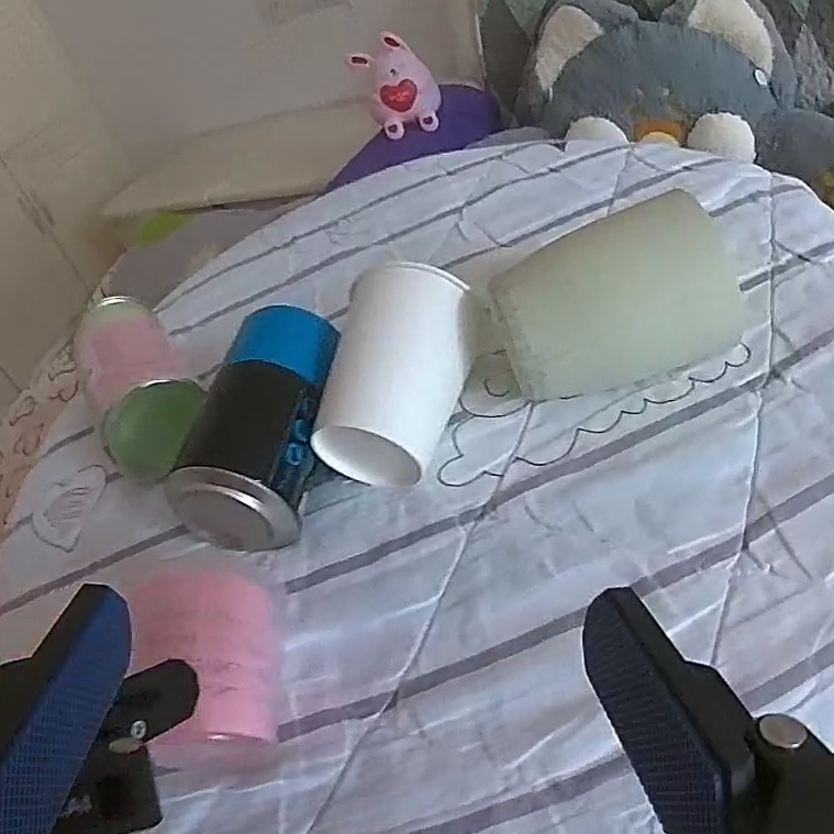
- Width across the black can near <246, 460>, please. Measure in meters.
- About 0.052 m
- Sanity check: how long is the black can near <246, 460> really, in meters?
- About 0.125 m
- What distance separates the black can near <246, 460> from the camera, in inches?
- About 11.3 in
